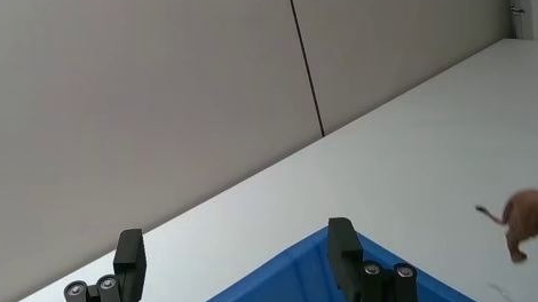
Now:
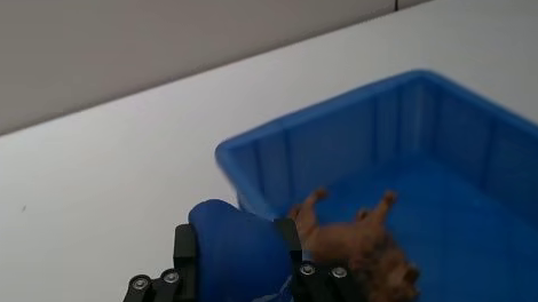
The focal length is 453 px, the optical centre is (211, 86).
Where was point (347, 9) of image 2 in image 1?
[277, 144]
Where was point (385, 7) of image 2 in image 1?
[312, 135]
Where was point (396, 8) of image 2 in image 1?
[322, 133]
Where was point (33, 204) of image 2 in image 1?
out of view
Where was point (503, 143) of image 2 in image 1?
hidden
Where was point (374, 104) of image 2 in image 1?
[296, 269]
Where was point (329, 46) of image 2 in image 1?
[264, 185]
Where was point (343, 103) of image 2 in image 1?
[266, 275]
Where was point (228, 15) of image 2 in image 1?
[164, 173]
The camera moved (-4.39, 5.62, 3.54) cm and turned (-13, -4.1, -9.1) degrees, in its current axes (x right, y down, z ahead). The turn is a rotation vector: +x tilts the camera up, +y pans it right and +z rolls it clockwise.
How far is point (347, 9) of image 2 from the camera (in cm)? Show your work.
Match in image 1: (277, 144)
Lens distortion: small
Corrected for the turn = (277, 144) rotated by (13, 4.1, 9.1) degrees = (308, 54)
Parallax in y = 54 - 9 = 45 px
Pixels from centre = 54 - 86 = -32 px
Depth = (focal length * move down - pixels from centre * move ahead) / parallax = (453 * 5.62 - (-32) * 3.54) / 45 = (2545.86 - (-113.28)) / 45 = 2659.14 / 45 = 59.1 cm
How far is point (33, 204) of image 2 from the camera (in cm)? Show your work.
Match in image 1: out of view, so can't triangulate
Depth by eye ~ 37.3 cm
